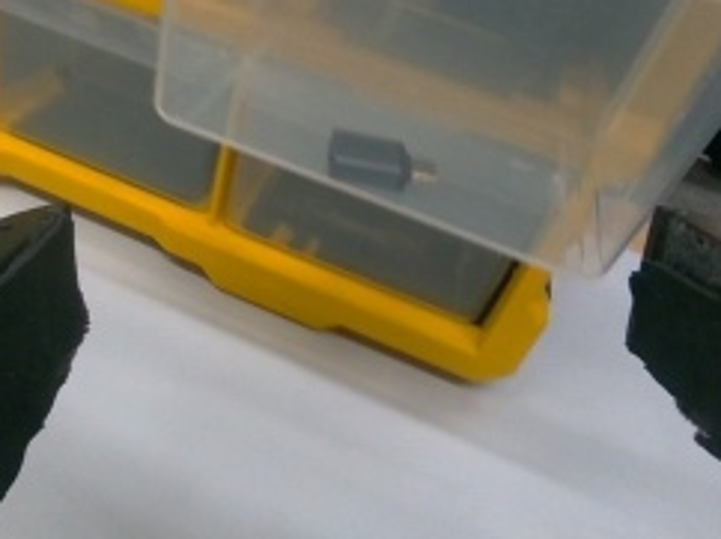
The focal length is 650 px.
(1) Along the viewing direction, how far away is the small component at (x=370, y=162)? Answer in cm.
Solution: It's about 15 cm away.
